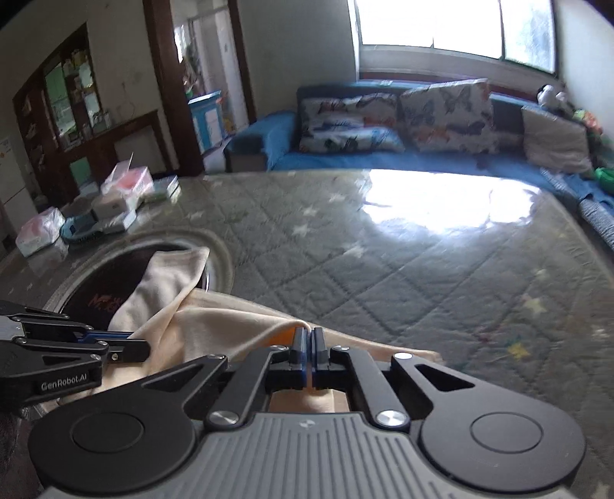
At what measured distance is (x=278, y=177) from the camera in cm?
48.3

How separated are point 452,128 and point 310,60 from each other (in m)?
1.05

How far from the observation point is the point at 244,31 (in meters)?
1.50

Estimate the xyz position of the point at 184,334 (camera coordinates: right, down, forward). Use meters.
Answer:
(-0.105, 0.058, 0.225)

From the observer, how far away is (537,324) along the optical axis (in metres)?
0.19

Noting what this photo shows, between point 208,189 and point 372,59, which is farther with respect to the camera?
point 372,59

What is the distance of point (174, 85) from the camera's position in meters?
1.93

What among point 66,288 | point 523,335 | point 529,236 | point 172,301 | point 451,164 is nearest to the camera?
point 523,335

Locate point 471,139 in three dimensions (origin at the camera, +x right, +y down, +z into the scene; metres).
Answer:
(1.011, -0.777, 1.415)

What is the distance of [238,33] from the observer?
1.51 m

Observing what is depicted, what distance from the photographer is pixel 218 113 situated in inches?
123.27

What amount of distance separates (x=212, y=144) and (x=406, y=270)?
11.240 feet

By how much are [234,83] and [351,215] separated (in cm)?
442.4

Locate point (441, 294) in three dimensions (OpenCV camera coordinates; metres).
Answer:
(0.122, 0.025, 0.238)

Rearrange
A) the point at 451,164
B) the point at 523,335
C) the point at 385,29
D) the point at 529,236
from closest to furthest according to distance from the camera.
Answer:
the point at 523,335 < the point at 529,236 < the point at 451,164 < the point at 385,29

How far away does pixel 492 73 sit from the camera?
1683mm

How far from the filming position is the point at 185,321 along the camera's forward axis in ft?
0.76

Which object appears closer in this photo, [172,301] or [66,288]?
[172,301]

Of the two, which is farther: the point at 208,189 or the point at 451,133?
the point at 451,133

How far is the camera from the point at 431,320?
0.22 meters

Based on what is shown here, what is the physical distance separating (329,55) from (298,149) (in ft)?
2.53

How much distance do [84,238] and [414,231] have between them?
53.6 cm

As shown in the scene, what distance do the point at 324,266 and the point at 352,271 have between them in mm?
30
